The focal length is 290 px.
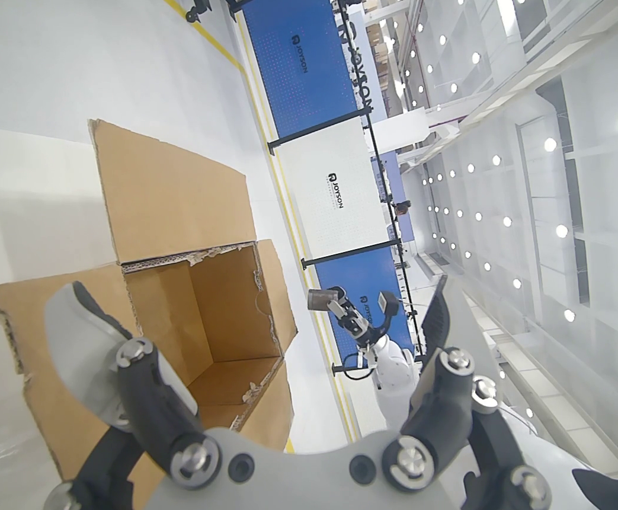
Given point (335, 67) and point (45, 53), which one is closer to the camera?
point (45, 53)

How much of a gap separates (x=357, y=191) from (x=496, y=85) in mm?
3899

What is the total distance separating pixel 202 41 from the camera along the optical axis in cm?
220.0

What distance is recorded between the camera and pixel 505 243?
6.059 metres

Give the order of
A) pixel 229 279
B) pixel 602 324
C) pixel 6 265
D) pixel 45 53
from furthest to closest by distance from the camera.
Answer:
pixel 602 324, pixel 45 53, pixel 229 279, pixel 6 265

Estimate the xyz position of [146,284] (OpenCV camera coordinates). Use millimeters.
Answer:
(-258, 47, 441)

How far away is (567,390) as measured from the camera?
4.667 meters

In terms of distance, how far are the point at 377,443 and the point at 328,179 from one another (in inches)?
124.55

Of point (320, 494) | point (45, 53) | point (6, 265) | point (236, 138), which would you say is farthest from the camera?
point (236, 138)

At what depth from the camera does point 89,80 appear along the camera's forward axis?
112.6 cm

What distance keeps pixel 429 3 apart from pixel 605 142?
466.1cm

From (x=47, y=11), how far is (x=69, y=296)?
5.238ft

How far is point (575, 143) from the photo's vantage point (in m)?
4.154

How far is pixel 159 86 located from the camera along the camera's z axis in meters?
1.566

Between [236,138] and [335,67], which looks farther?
[335,67]

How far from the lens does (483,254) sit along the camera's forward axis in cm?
671.3

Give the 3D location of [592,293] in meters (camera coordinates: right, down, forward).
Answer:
(4.490, 0.601, 4.284)

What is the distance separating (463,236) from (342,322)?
7.467 meters

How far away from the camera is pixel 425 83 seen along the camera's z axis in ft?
22.257

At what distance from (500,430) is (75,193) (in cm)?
48.4

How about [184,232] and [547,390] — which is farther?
[547,390]

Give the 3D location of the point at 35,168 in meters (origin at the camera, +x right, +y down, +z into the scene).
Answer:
(-0.328, -0.106, 0.321)

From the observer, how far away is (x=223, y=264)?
534 millimetres
